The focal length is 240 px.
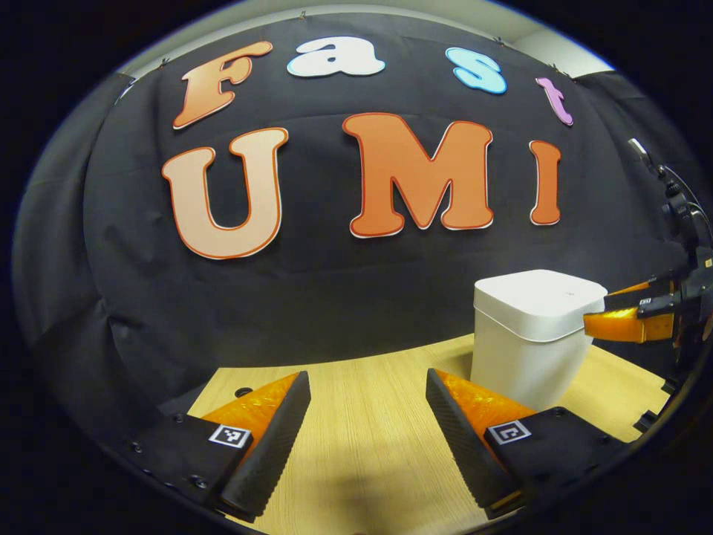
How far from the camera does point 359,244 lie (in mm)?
498

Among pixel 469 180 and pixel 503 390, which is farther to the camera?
pixel 469 180

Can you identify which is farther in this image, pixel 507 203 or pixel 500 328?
pixel 507 203

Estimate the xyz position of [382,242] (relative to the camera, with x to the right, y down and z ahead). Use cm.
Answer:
(5.6, -6.1, 50.3)

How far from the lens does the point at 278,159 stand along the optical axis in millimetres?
411

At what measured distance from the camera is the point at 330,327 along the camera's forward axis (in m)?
0.55

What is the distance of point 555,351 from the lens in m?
0.22

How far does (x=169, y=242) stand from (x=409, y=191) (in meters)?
0.56

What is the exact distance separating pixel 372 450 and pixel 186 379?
21.49 inches

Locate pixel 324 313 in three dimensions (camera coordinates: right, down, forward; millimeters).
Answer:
(-75, 121, 536)

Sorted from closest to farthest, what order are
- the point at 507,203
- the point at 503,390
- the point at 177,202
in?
the point at 503,390 → the point at 177,202 → the point at 507,203

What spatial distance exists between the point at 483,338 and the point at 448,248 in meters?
0.25

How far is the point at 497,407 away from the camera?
8.1 centimetres

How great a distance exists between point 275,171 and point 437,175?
344 millimetres

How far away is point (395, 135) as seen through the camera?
428mm

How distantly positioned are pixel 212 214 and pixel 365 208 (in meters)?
0.32

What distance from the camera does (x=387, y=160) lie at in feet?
1.47

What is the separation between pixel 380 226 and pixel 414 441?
0.49m

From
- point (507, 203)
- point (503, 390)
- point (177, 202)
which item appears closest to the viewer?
point (503, 390)

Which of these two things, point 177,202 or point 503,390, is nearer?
point 503,390

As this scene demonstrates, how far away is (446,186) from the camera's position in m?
0.48

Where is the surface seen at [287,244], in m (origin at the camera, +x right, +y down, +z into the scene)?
(-0.142, -0.055, 0.475)

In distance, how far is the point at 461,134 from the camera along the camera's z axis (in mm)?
445
